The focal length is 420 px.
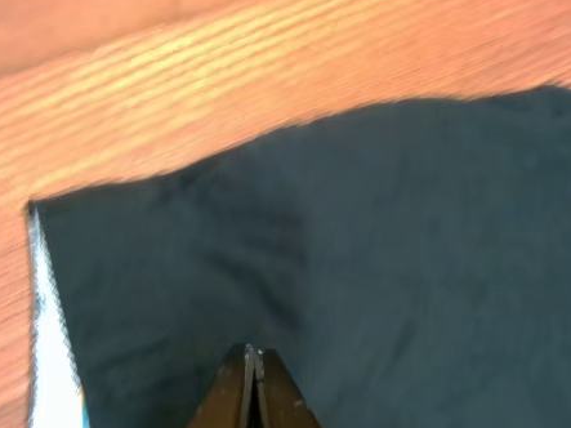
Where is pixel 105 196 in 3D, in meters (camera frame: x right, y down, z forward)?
(-0.087, -0.008, 0.196)

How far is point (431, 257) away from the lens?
0.666 feet

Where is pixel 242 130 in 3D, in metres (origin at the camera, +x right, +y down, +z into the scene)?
(-0.023, -0.044, 0.224)

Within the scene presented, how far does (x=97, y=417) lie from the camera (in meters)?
0.153

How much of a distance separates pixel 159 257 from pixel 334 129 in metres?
0.116

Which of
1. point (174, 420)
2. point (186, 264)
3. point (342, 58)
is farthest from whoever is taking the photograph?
point (342, 58)

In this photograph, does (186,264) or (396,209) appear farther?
(396,209)

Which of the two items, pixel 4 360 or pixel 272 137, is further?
pixel 272 137

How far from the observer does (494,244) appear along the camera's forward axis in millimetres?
211

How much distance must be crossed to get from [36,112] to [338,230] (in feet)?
0.553

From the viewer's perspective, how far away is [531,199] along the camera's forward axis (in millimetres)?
227

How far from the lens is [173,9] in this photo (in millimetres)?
252

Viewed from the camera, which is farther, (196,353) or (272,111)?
(272,111)

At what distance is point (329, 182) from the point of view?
0.215 m

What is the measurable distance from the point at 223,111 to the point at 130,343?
129mm

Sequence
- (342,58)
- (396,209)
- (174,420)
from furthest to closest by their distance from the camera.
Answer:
(342,58)
(396,209)
(174,420)

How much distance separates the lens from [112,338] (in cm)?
16.7

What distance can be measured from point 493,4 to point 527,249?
0.188m

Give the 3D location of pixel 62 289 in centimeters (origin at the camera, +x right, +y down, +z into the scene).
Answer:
(-9.6, 3.2, 17.3)

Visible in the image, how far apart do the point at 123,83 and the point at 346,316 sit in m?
0.172

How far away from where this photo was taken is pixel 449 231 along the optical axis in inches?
8.30

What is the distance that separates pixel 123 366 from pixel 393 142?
0.570ft

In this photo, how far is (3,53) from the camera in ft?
0.705
